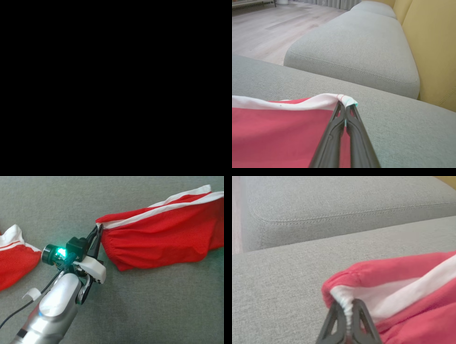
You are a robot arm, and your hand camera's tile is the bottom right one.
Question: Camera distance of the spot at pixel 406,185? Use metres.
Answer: 0.558 metres.

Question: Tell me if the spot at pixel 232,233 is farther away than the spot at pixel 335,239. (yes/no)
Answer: Yes.

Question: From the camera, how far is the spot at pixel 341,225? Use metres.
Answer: 0.466 metres.

